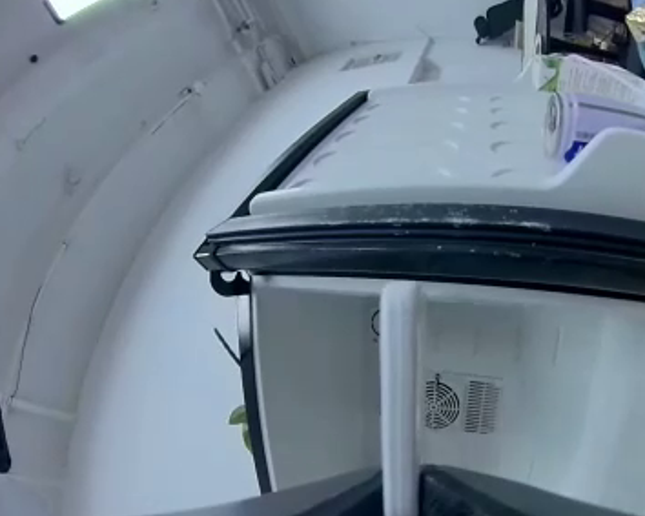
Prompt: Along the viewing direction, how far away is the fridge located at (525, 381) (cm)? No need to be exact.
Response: 28

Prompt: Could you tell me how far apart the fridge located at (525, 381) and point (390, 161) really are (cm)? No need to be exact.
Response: 34

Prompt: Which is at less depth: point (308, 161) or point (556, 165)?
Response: point (556, 165)

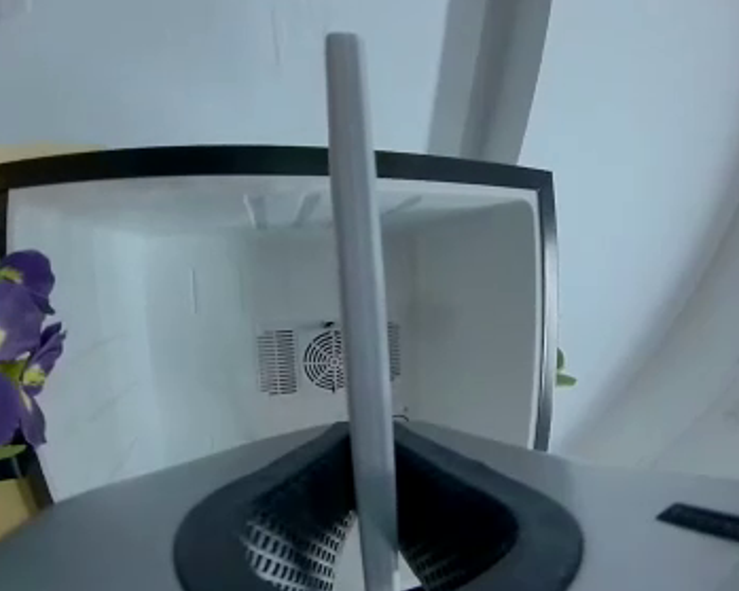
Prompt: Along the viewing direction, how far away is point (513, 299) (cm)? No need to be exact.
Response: 29

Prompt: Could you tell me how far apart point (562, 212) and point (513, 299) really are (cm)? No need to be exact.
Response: 65

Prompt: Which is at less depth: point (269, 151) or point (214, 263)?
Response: point (269, 151)

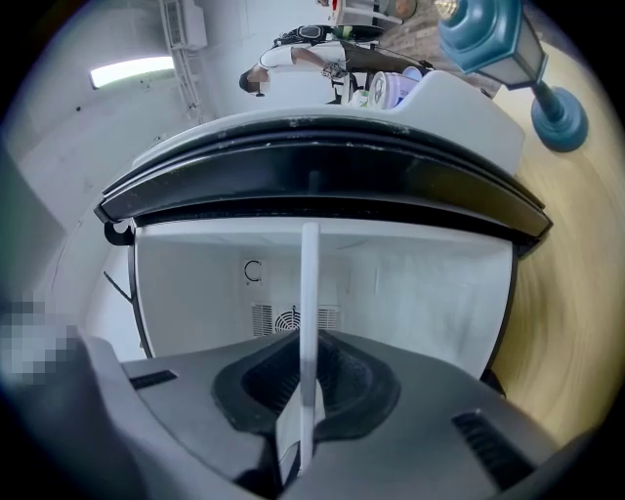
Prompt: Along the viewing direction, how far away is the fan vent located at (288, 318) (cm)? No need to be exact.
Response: 30

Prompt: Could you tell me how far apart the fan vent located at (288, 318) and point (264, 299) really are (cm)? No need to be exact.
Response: 7

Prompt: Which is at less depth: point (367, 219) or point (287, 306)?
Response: point (367, 219)

